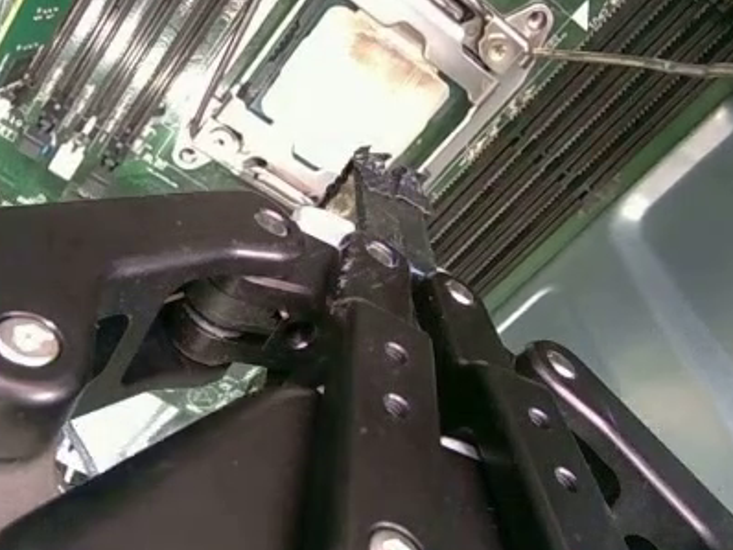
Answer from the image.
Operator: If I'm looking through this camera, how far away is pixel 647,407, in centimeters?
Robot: That's 19.2 cm.
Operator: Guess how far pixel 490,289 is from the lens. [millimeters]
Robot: 255 mm from the camera.
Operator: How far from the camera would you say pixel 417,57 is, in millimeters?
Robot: Approximately 201 mm.
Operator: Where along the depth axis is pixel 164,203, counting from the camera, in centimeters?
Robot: Pixel 164,203 sits about 10.2 cm away.
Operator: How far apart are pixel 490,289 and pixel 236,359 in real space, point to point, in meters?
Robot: Looks like 0.158 m.
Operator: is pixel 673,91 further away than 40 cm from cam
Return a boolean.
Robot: false
